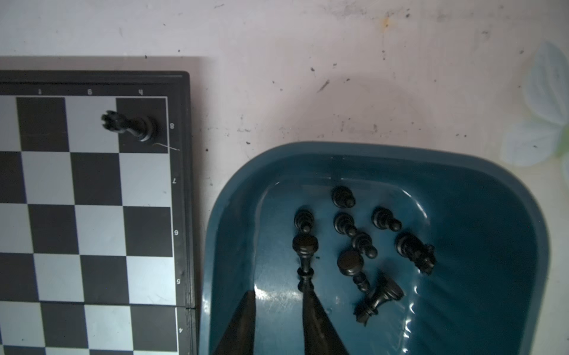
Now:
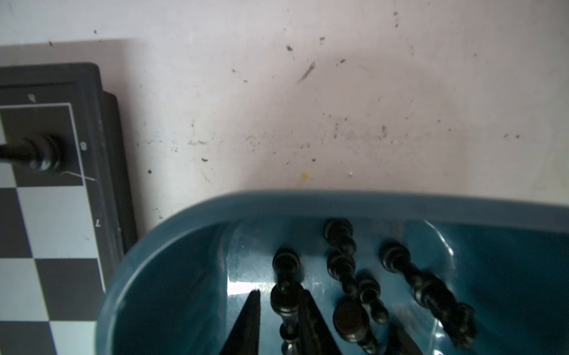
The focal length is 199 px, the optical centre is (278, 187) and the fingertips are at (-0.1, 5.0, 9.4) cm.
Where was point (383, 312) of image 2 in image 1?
[373, 250]
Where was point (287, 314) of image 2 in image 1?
[305, 255]
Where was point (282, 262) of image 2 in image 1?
[302, 217]
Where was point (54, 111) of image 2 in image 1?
[154, 101]
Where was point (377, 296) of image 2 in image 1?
[369, 243]
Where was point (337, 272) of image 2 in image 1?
[342, 225]
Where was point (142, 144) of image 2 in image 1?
[203, 129]
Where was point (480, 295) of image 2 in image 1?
[440, 243]
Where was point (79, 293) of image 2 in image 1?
[152, 234]
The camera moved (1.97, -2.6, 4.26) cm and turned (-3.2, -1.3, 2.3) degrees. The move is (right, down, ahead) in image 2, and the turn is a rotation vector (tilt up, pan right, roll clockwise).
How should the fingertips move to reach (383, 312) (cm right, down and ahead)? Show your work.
Match in image 1: (373, 250)
Lens distortion: small
Corrected for the turn = (373, 250) rotated by (3.2, 1.3, -2.3) degrees = (379, 235)
Parallax in y = 235 − 312 = -77 px
Pixels from centre = 235 − 187 = 48 px
Depth = (focal length × move down − pixels from centre × move ahead) / parallax = (199 × (-2.6) − 48 × 4.26) / (-77) = (-517.4 − 204.48) / (-77) = -721.88 / (-77) = 9.4 cm
Right of the camera ≈ 4.9 cm
Down from the camera ≈ 5.5 cm
Offset = (right, down, depth) − fingertips = (4.9, 5.5, 9.4) − (-0.1, 5.0, 9.4) = (5.0, 0.5, 0.0) cm
Between the fingers? no
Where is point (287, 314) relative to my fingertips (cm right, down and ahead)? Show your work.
Match in image 1: (305, 255)
Lens distortion: small
Corrected for the turn = (305, 255) rotated by (3.2, 1.3, -2.3) degrees = (312, 242)
Parallax in y = 242 − 314 = -72 px
Pixels from centre = 242 − 187 = 55 px
Depth = (focal length × move down − pixels from centre × move ahead) / parallax = (199 × (-2.6) − 55 × 4.26) / (-72) = (-517.4 − 234.3) / (-72) = -751.7 / (-72) = 10.4 cm
Right of the camera ≈ 0.5 cm
Down from the camera ≈ 6.2 cm
Offset = (right, down, depth) − fingertips = (0.5, 6.2, 10.4) − (-0.1, 5.0, 9.4) = (0.6, 1.2, 1.0) cm
Between the fingers? maybe
